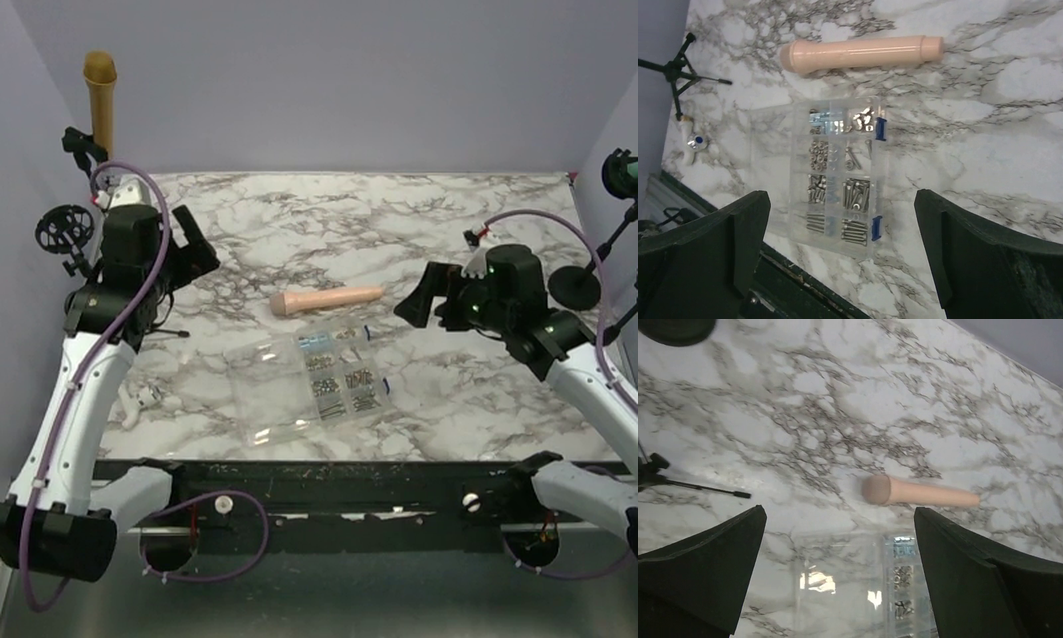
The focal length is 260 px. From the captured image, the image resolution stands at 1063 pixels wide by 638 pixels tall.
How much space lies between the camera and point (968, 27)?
293 millimetres

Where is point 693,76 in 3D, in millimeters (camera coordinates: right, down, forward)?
(-330, -175, 536)

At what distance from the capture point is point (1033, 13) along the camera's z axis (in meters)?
0.26

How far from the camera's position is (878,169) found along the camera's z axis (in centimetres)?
34.0

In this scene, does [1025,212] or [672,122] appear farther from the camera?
[672,122]

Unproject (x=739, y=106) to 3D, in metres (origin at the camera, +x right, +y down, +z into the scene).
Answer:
(-0.216, -0.104, 0.500)

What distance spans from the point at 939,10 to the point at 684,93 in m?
0.59

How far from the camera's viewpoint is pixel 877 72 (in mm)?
351

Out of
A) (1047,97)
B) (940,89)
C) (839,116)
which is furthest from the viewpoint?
(839,116)

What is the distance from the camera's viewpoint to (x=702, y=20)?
57.6 centimetres

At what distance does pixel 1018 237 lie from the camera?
7.6 cm

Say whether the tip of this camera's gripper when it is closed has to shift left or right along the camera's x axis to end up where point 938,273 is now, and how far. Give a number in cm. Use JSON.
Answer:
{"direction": "right", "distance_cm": 4.3}

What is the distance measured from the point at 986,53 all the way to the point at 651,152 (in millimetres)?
784

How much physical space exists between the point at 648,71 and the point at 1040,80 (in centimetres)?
77.5

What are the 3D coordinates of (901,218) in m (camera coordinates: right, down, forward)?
(0.062, 0.072, 0.329)

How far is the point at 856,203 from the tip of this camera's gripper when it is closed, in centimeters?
21.1

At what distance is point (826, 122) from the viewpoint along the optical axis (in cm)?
38.5

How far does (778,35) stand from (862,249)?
38.1 cm

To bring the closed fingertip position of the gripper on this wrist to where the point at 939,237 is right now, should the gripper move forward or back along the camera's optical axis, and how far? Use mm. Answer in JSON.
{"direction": "back", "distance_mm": 39}

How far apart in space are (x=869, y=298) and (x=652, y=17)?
748mm

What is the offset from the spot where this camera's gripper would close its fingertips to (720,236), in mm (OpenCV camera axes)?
(-42, 8, -55)

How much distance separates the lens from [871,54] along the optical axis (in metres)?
0.33

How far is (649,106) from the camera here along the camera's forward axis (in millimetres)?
637

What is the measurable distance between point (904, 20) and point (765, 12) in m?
0.28

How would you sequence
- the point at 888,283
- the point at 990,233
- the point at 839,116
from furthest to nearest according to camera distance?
the point at 839,116
the point at 888,283
the point at 990,233

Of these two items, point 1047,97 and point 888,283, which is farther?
point 888,283
